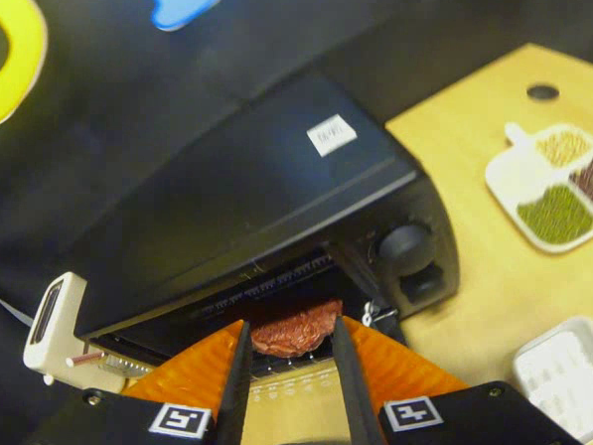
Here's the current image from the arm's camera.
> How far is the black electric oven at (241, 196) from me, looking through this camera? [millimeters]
232
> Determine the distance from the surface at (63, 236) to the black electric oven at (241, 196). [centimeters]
50.8
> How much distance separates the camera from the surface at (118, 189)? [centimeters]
47.8
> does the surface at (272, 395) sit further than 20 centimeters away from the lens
yes
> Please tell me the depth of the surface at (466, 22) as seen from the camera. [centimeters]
37.9
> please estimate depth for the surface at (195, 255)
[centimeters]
21.6
